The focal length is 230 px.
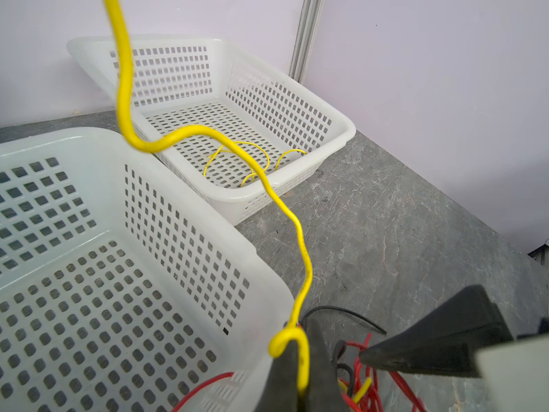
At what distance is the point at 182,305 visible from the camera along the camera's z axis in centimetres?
25.1

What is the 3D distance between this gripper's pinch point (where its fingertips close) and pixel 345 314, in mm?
206

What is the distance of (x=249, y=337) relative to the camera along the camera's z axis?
19.4cm

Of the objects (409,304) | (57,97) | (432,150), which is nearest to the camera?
(409,304)

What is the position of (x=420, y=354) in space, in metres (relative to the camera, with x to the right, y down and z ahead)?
(0.077, 0.073, 0.116)

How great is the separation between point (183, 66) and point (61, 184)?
30.7cm

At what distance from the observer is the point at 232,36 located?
1.725 ft

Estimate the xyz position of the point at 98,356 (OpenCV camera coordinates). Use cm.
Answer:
(-14.9, 12.0, 21.5)

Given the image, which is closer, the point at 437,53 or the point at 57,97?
the point at 57,97

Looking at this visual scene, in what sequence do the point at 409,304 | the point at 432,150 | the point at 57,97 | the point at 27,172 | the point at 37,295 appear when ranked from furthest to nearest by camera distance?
the point at 432,150 → the point at 57,97 → the point at 409,304 → the point at 37,295 → the point at 27,172

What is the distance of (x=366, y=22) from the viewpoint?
0.513m

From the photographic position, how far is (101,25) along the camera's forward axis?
15.28 inches

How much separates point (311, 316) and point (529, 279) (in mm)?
406

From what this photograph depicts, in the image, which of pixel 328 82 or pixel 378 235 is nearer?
pixel 378 235

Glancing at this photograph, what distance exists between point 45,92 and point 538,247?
942 millimetres

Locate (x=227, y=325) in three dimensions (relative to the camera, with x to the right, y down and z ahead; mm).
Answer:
(-42, 102, 217)

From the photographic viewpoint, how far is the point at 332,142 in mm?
301

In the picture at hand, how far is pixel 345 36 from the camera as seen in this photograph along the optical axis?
55.9 cm

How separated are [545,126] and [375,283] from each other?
412 millimetres

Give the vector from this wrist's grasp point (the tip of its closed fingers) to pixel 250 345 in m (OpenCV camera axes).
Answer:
(-0.027, 0.058, 0.101)

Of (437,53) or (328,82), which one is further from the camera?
(328,82)

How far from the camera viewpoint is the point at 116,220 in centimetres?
27.5

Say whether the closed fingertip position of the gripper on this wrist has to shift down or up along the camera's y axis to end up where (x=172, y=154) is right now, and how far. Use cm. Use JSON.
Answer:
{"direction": "up", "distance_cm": 9.7}

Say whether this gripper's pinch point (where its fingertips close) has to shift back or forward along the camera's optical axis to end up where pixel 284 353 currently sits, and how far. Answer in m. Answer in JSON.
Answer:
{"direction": "back", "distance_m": 0.025}

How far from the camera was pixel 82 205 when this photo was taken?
0.245 m

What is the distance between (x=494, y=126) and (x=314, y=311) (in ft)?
1.589

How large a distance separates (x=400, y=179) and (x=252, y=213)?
335 mm
